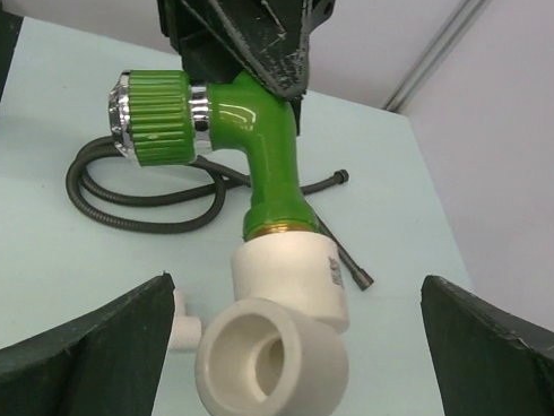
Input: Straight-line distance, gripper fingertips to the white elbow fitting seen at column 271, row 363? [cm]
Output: approx. 2.7 centimeters
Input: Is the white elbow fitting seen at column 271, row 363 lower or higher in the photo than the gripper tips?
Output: lower
